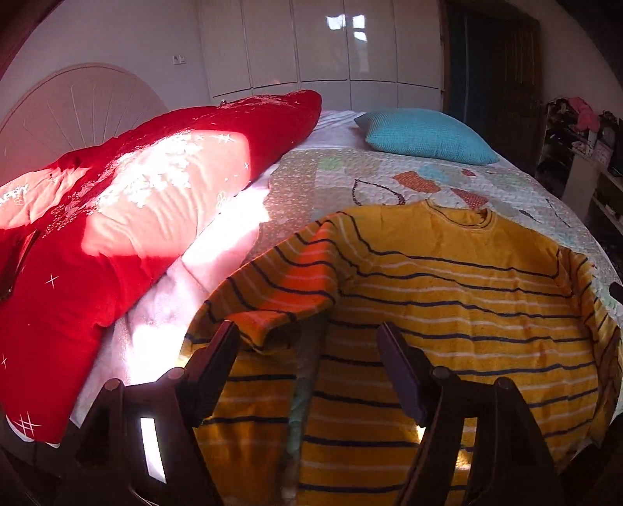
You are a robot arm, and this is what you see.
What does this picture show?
A pair of dark gripper jaws is in front of a bed where a long-sleeved top is laid out, with bulky bedding and a pillow nearby and pale cupboards behind.

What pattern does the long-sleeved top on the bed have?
It has horizontal stripes, some dark and some pale.

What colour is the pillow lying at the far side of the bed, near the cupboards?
The pillow is blue, with a turquoise tint.

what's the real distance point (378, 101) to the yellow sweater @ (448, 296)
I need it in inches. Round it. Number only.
81

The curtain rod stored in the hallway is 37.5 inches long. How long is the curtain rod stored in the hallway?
The curtain rod is 37.5 inches long.

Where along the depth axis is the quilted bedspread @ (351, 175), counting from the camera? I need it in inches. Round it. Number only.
20

